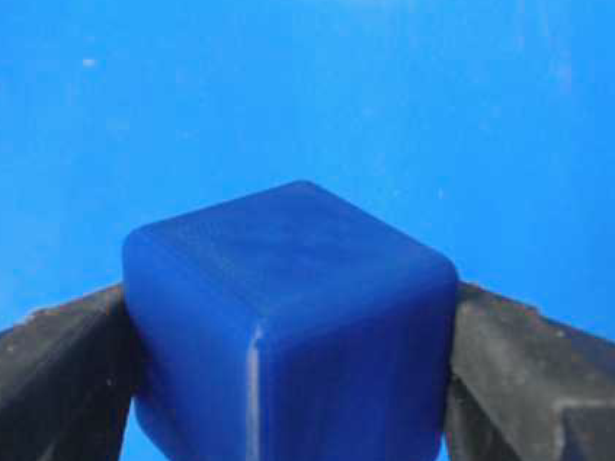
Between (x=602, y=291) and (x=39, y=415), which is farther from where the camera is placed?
(x=602, y=291)

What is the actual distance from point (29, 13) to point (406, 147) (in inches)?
5.19

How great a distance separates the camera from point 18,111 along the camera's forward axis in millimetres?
302

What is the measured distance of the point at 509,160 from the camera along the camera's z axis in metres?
0.310

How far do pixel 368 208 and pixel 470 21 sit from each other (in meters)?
0.078

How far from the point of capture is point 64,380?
0.116 metres

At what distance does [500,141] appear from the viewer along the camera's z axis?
12.30 inches

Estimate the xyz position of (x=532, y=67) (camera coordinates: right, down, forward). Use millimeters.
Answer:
(76, -55, 322)

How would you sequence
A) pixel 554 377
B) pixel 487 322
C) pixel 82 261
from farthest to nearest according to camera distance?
pixel 82 261, pixel 487 322, pixel 554 377

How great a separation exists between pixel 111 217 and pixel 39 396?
0.624 ft

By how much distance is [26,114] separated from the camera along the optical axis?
0.302 meters

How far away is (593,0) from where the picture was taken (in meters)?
0.332

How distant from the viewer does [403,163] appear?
12.10 inches

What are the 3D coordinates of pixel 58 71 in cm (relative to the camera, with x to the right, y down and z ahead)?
(-8.1, -5.1, 30.8)

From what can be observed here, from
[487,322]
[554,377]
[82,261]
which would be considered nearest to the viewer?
[554,377]

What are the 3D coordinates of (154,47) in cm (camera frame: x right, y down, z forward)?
(-5.0, -6.1, 31.4)

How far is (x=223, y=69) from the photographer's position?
31.3 cm

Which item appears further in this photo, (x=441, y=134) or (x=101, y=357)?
(x=441, y=134)

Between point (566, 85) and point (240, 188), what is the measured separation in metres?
0.115

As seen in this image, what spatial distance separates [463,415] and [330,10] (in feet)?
0.712

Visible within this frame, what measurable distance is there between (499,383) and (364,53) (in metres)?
0.224

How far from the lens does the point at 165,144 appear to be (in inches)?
11.91

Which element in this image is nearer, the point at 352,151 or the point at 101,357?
the point at 101,357
